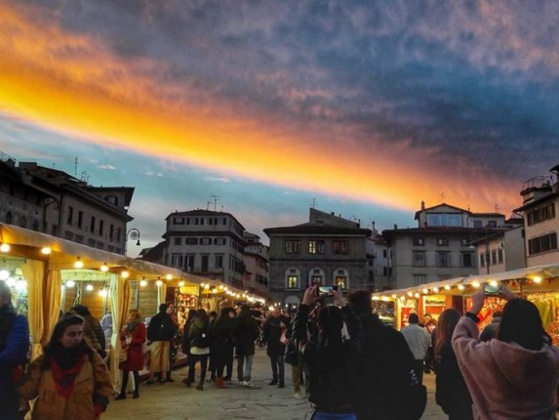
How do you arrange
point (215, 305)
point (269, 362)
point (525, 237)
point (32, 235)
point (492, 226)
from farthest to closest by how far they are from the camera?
point (492, 226), point (525, 237), point (215, 305), point (269, 362), point (32, 235)

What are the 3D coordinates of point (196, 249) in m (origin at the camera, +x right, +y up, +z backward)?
(-9.94, -4.74, -63.98)

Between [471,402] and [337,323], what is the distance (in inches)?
80.1

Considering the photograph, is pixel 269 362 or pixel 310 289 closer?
pixel 310 289

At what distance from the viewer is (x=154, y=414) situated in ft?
29.2

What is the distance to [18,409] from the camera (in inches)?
146

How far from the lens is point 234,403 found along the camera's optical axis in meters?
10.2

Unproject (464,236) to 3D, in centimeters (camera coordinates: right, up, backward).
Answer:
(1958, -284, -5762)

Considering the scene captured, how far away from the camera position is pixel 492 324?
4.74 meters

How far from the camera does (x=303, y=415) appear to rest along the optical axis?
30.4 ft

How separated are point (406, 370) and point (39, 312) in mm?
6442

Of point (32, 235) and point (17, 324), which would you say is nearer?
point (17, 324)

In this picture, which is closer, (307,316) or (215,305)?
(307,316)

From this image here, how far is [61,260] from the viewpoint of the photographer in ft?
28.6

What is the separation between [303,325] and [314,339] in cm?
16

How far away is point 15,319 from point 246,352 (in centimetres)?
934

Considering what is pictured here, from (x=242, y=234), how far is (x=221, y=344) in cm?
6302

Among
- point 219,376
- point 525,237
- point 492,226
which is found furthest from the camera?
point 492,226

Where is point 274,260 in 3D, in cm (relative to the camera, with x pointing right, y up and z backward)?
(-55, -542, -5793)

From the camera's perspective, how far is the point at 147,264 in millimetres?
12153

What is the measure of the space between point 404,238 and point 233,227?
69.4 ft

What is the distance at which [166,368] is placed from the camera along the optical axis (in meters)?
13.0

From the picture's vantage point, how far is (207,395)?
11053 millimetres
